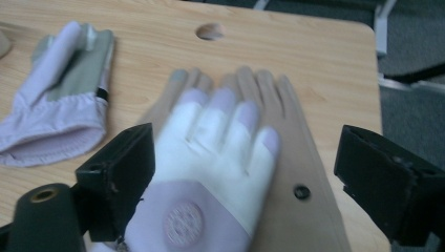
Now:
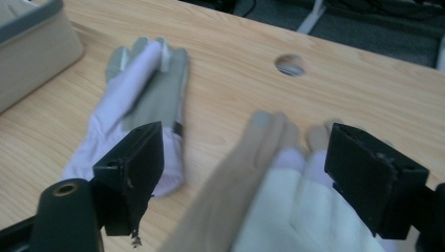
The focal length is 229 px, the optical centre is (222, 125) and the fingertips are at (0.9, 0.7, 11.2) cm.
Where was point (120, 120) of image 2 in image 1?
[44, 92]
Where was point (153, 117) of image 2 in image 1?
[77, 86]
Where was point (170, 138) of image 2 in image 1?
[92, 100]
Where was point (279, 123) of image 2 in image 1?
[193, 76]
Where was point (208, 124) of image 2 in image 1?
[133, 89]
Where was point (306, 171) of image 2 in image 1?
[206, 102]
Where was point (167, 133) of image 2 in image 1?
[89, 96]
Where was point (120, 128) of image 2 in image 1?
[44, 99]
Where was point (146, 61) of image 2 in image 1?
[65, 40]
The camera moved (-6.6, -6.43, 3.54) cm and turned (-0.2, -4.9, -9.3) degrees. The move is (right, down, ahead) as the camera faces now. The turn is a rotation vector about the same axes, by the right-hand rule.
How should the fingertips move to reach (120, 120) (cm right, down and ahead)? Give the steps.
Same point in image 1: (44, 92)
Lens distortion: small
Without the rotation = (44, 92) rotated by (0.2, 4.9, 9.3) degrees = (80, 68)
Shift in y = 68 - 120 = -52 px
Pixels from centre = 68 - 125 = -57 px
Depth = (focal length * move down - pixels from centre * move ahead) / shift = (229 * (-6.43) - (-57) * 3.54) / (-52) = (-1472.47 - (-201.78)) / (-52) = -1270.69 / (-52) = 24.4 cm
Right of the camera = (x - centre x) * depth / focal length = (120 - 222) * 24.4 / 229 = -10.9 cm
Down from the camera = (y - centre y) * depth / focal length = (120 - 125) * 24.4 / 229 = -0.5 cm
From the fingertips = (right, down, depth) - fingertips = (-10.9, -0.5, 24.4) - (0.9, 0.7, 11.2) = (-11.8, -1.2, 13.2) cm
Between the fingers? no
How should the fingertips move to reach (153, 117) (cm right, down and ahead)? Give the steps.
Same point in image 1: (77, 86)
Lens distortion: small
Without the rotation = (77, 86) rotated by (0.2, 4.9, 9.3) degrees = (111, 67)
Shift in y = 67 - 117 = -50 px
Pixels from centre = 67 - 125 = -58 px
Depth = (focal length * move down - pixels from centre * move ahead) / shift = (229 * (-6.43) - (-58) * 3.54) / (-50) = (-1472.47 - (-205.32)) / (-50) = -1267.15 / (-50) = 25.3 cm
Right of the camera = (x - centre x) * depth / focal length = (153 - 222) * 25.3 / 229 = -7.6 cm
Down from the camera = (y - centre y) * depth / focal length = (117 - 125) * 25.3 / 229 = -0.9 cm
From the fingertips = (right, down, depth) - fingertips = (-7.6, -0.9, 25.3) - (0.9, 0.7, 11.2) = (-8.5, -1.6, 14.1) cm
Between the fingers? no
